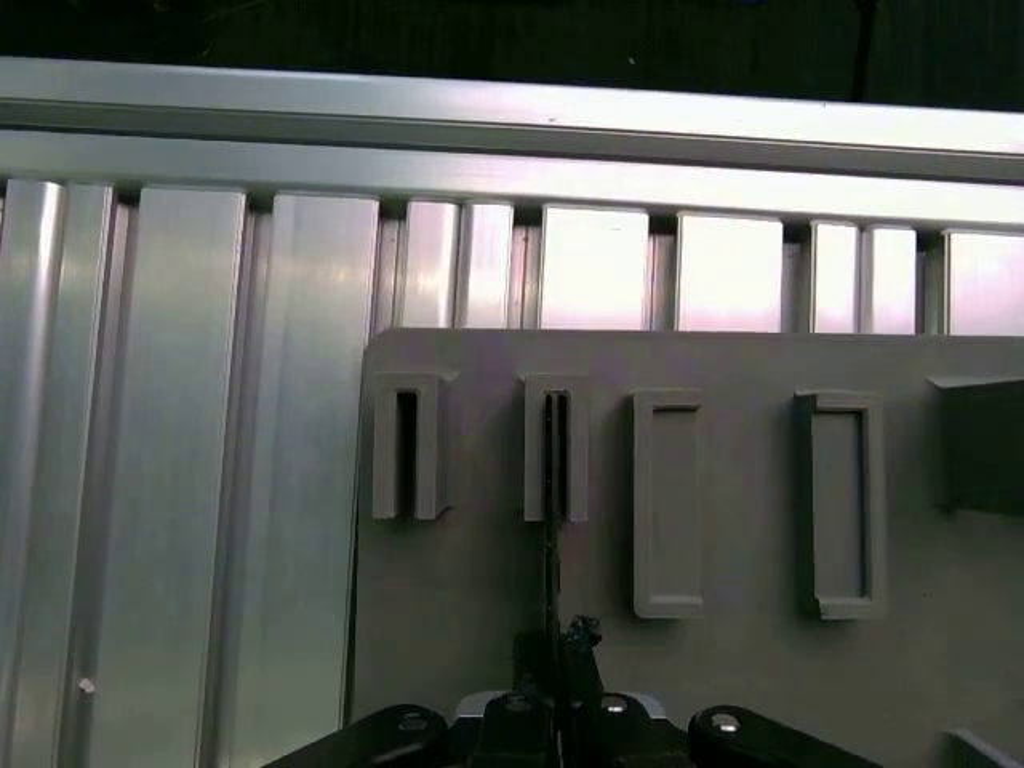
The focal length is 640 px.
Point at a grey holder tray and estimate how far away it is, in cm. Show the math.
Location: (791, 544)
Edge pixels: (687, 719), (692, 335)
Apparent size = sqrt((692 - 687)^2 + (719 - 335)^2) = 384 px
Physical size ≈ 10.5 cm
Distance from the camera = focal length * physical size / apparent size = 640 * 10.5 / 384 = 17.5 cm
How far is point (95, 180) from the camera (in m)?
0.184
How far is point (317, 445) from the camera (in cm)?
17.9
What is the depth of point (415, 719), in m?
0.106
